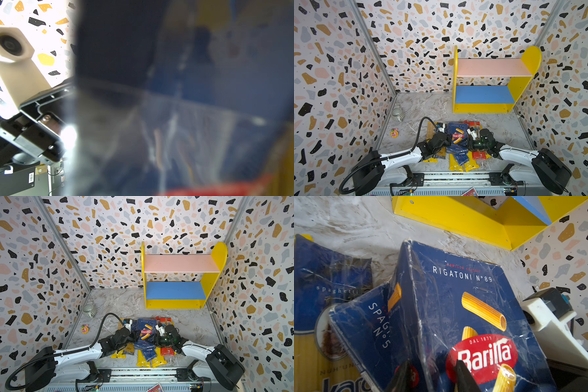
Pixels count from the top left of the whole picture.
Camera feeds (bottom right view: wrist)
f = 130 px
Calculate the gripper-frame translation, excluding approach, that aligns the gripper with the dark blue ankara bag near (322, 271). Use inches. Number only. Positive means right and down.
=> -4.9, -2.0
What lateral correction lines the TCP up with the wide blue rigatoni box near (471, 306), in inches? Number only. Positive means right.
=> +1.4
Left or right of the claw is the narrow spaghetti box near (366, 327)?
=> left
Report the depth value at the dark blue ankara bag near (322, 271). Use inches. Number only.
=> 5.6
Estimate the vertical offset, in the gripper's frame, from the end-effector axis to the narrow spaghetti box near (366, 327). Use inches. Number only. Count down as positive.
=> -0.3
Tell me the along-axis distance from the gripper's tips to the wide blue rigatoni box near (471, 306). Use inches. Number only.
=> 1.7
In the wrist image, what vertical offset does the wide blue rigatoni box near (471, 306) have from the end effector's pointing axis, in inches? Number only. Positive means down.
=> -1.0
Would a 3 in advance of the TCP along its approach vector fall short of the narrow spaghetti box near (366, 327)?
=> No
